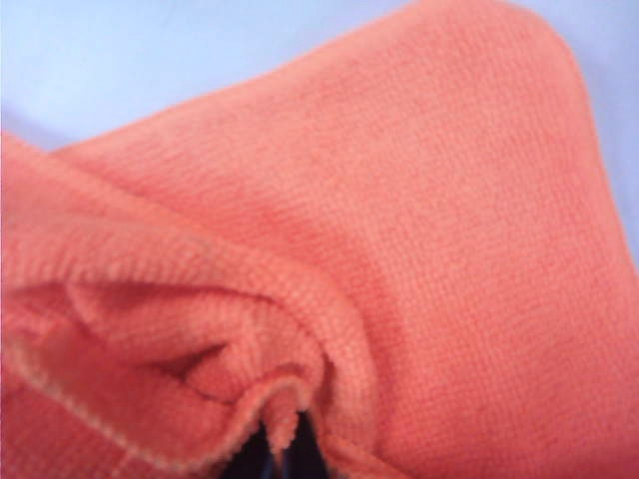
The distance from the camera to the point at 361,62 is 4in.
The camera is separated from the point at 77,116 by 4in.
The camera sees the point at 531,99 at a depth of 4in.
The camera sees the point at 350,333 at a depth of 4in.
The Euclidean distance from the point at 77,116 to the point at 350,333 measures 3in.
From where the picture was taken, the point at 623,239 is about 4in away.
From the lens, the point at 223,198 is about 4in away.
